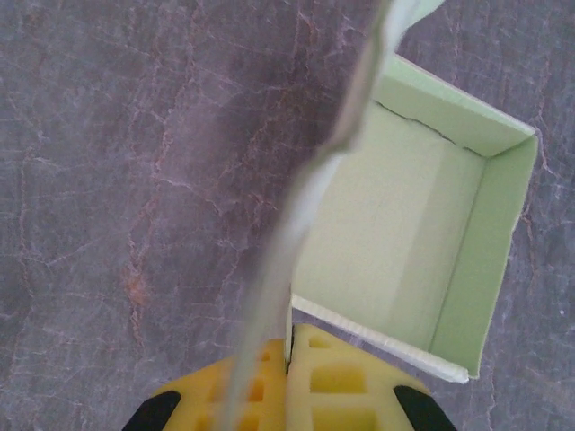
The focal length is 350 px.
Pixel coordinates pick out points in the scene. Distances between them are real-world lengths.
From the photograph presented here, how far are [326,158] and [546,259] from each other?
19.6 centimetres

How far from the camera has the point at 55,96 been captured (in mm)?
187

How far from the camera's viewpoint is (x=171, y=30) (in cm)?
20.6

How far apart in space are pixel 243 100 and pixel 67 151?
0.102m

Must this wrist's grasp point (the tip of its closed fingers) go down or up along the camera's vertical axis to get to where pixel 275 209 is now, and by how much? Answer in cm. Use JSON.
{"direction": "up", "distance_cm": 3.9}

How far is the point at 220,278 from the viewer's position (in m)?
0.204

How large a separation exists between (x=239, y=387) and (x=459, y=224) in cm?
20.2

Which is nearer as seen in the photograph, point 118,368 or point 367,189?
point 118,368

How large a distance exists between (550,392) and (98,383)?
311 mm

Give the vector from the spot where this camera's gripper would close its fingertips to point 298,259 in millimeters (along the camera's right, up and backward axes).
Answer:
(8, 10, -114)

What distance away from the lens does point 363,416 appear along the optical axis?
0.191ft

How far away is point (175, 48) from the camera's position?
206 mm

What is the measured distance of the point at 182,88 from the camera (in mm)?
205

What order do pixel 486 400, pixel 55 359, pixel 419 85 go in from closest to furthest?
pixel 55 359
pixel 419 85
pixel 486 400

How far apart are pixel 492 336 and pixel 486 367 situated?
0.074 feet

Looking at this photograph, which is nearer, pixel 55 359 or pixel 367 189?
pixel 55 359

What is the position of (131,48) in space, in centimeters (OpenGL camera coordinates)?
(-8.6, 9.5, -19.9)

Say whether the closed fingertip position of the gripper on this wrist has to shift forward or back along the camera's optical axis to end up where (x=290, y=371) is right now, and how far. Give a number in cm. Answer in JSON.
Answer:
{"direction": "back", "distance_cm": 2.4}

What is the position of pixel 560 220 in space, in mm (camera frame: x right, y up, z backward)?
(220, -3, -278)

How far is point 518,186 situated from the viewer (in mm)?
202

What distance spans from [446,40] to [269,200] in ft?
0.598

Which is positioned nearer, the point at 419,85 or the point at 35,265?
the point at 35,265

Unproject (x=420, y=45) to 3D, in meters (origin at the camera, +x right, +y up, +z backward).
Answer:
(0.100, 0.124, -0.253)

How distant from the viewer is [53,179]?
0.184 meters

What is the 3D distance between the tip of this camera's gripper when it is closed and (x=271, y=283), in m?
0.117

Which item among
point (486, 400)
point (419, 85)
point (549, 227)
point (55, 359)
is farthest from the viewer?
point (549, 227)

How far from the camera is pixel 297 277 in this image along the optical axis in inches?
8.13
